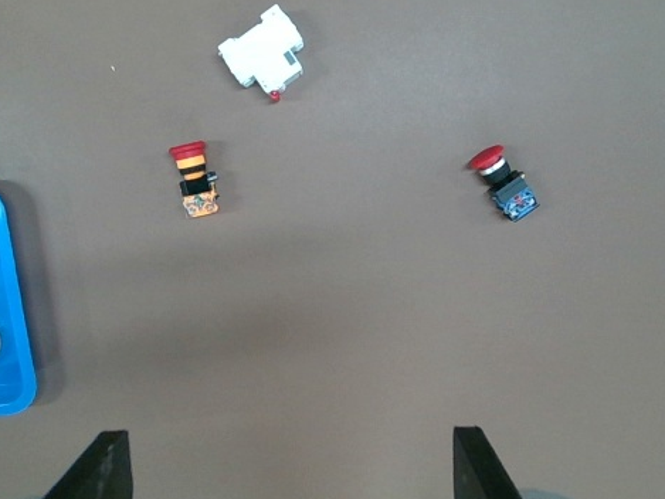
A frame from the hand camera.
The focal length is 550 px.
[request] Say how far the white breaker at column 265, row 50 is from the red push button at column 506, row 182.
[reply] Around 0.283 meters.
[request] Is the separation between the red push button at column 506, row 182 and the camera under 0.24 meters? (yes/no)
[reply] No
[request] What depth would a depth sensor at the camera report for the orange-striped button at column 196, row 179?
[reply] 0.571 meters from the camera.
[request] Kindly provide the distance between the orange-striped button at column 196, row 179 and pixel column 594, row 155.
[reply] My estimate is 0.429 meters.
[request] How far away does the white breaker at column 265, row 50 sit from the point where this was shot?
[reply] Somewhere near 0.541 meters.
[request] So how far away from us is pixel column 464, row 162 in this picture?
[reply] Around 0.595 meters.
